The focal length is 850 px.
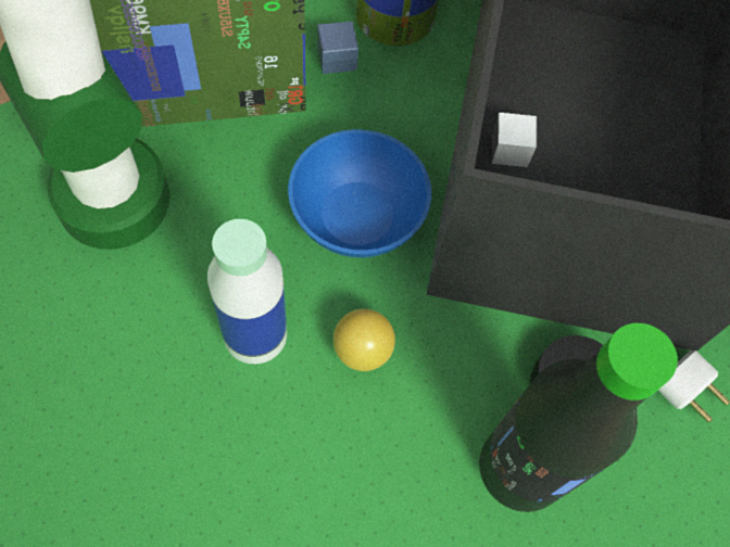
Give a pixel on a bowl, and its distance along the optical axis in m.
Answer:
[360, 192], 0.658 m

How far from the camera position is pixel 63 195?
0.607 m

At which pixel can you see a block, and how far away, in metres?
[513, 139], 0.653 metres

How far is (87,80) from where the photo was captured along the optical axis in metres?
0.488

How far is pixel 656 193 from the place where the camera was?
0.673 metres

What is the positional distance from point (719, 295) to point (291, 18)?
1.107 feet

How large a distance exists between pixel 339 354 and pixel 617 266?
0.624 feet

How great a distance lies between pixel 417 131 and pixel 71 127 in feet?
0.952

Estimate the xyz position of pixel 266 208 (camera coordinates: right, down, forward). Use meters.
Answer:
(-0.075, -0.050, 0.652)

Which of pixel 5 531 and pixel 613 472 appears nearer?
pixel 5 531

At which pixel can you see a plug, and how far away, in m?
(692, 383), 0.587 m

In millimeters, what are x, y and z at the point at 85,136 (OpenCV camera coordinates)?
(-168, -83, 509)

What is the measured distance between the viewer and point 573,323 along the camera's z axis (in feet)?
2.044

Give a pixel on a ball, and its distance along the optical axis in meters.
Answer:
(364,340), 0.568 meters

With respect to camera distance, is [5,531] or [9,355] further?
[9,355]

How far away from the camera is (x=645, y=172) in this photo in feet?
2.234

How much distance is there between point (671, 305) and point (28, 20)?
425 mm

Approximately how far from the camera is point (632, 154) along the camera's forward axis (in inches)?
27.06

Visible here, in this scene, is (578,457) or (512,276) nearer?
(578,457)

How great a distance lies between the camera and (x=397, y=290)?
62.9cm

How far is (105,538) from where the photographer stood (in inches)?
21.47
